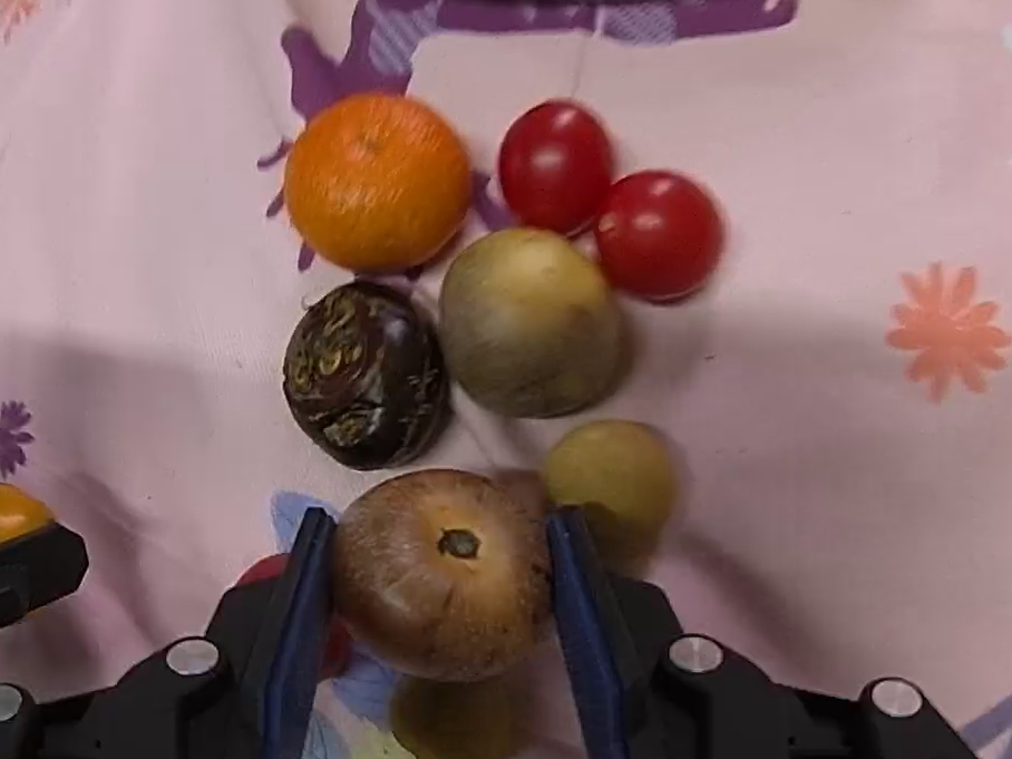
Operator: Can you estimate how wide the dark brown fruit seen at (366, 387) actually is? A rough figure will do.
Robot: Something like 43 mm.
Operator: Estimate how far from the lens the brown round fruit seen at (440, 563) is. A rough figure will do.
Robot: I'd estimate 113 mm.
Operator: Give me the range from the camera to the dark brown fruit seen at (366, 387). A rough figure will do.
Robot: Depth: 149 mm.
